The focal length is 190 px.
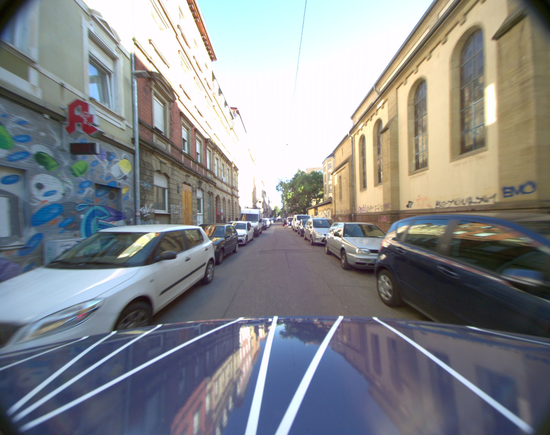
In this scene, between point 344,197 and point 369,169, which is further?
point 344,197

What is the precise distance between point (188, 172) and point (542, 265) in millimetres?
13449

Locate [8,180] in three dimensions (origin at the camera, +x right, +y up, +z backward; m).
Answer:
(-5.84, 0.84, -4.21)

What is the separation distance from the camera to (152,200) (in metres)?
8.66

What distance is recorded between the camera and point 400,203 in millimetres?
10583

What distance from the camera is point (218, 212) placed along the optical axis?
63.1 feet

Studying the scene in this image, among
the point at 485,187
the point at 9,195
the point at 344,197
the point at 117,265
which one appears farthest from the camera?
the point at 344,197

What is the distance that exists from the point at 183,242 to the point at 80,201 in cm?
425

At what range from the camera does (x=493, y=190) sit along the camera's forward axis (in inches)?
237

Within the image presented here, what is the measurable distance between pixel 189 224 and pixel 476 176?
13855 millimetres

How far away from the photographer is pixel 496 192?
19.4 ft

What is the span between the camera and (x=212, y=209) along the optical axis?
17155mm

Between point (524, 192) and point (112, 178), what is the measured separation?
39.9 ft

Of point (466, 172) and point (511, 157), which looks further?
point (466, 172)

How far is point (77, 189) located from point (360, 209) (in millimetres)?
16294

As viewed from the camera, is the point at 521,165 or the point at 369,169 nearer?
the point at 521,165

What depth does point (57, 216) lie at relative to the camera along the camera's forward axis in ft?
16.5

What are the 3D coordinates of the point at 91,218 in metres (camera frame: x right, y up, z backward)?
(-5.67, 0.03, -5.94)

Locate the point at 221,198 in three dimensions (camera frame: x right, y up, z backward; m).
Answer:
(-5.53, 2.19, -19.67)

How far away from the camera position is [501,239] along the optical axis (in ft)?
6.00

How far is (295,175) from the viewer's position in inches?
1979

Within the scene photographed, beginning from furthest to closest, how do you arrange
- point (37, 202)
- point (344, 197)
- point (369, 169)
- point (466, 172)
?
1. point (344, 197)
2. point (369, 169)
3. point (466, 172)
4. point (37, 202)

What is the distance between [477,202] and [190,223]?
1381 cm
